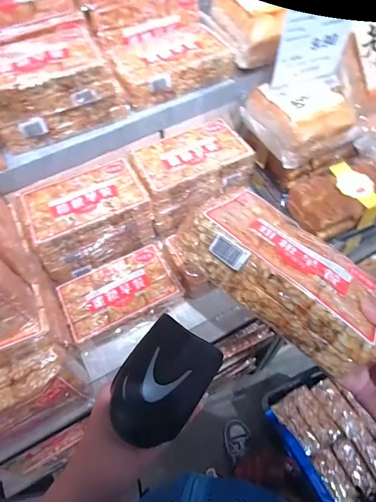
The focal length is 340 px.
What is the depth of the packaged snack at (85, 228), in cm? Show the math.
Endpoints: (29, 243), (146, 190)
Real size ≈ 26.9 cm
Apparent size = √((146 − 29)² + (243 − 190)²) = 128 px
Distance = focal length × real size ÷ apparent size = 340 × 26.9 ÷ 128 = 71.5 cm
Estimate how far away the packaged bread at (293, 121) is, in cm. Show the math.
Endpoints: (242, 120), (357, 120)
Real size ≈ 23.6 cm
Apparent size = 357 − 242 = 115 px
Distance = focal length × real size ÷ apparent size = 340 × 23.6 ÷ 115 = 69.8 cm
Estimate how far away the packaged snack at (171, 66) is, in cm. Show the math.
Endpoints: (119, 81), (230, 48)
Real size ≈ 24.4 cm
Apparent size = √((230 − 119)² + (81 − 48)²) = 116 px
Distance = focal length × real size ÷ apparent size = 340 × 24.4 ÷ 116 = 71.5 cm
